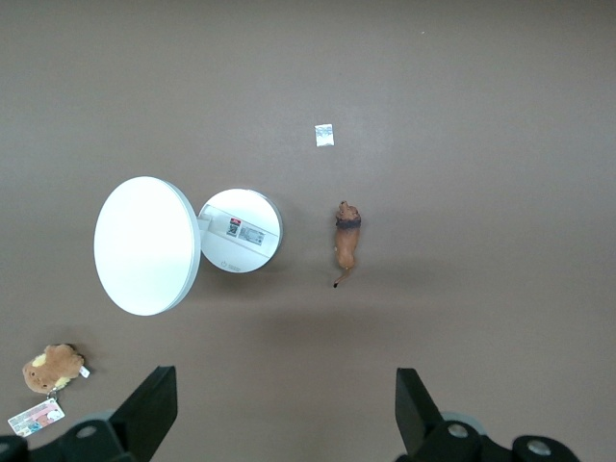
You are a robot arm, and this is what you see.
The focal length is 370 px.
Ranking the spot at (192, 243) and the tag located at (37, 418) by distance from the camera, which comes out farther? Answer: the tag located at (37, 418)
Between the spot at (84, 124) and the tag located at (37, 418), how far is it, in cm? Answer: 46.6cm
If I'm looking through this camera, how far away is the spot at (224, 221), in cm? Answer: 51.4cm
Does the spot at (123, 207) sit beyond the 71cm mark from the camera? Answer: no
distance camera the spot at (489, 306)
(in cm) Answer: 54.6cm
